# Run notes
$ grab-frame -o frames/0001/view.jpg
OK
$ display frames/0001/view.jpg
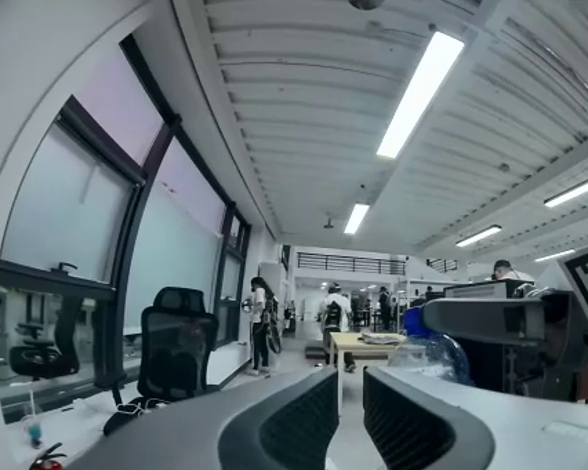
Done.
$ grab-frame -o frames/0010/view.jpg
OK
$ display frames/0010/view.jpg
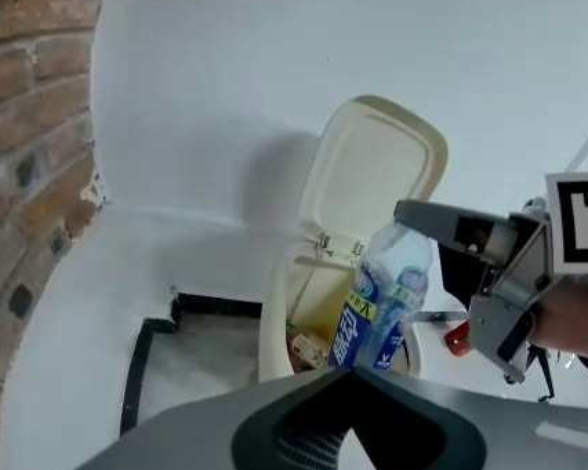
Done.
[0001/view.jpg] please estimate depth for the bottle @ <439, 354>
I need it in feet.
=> 0.4 feet.
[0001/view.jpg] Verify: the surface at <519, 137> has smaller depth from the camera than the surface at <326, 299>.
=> Yes.
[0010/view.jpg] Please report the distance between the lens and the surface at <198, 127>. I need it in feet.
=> 1.1 feet.
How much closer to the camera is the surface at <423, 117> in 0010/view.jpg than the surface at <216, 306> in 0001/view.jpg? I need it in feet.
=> 8.5 feet.
